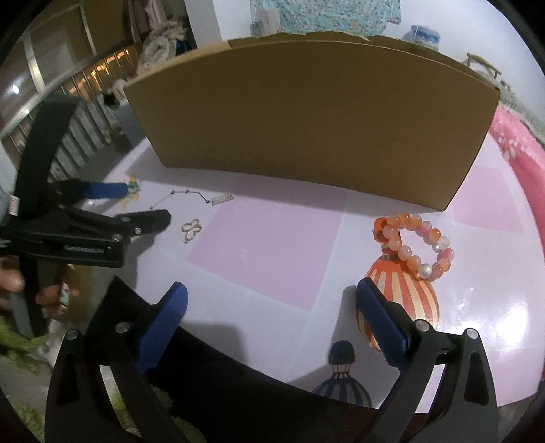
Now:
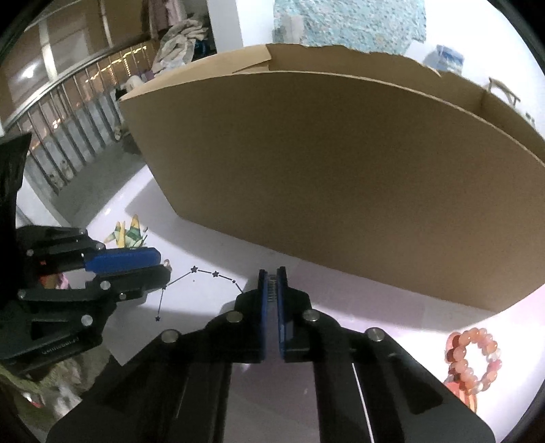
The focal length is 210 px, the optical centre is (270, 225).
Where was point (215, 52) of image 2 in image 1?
[195, 48]
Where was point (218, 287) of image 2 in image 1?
[189, 198]
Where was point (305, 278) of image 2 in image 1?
[247, 183]
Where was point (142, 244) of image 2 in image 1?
[138, 189]
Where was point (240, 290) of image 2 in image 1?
[204, 199]
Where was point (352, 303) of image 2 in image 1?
[280, 194]
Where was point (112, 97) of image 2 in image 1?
[100, 102]
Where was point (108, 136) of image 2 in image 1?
[99, 141]
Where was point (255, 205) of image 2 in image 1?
[207, 133]
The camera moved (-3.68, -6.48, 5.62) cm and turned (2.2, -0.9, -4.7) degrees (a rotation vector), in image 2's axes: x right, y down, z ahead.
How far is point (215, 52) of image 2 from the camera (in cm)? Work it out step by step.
Match in image 1: (195, 48)
Lens distortion: too large to triangulate
Depth by eye ≈ 140.7 cm
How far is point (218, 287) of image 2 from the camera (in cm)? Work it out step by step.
Match in image 1: (189, 198)
Lens distortion: small
With the camera's turn undone = (189, 198) rotated by (-2.2, 0.9, 4.7) degrees = (195, 200)
Parallax in y = 200 − 287 = -87 px
Pixels from centre = 200 − 225 = -25 px
Depth = (focal length × move down − pixels from centre × move ahead) / parallax = (210 × (-6.48) − (-25) × 5.62) / (-87) = (-1360.8 − (-140.5)) / (-87) = -1220.3 / (-87) = 14.0 cm
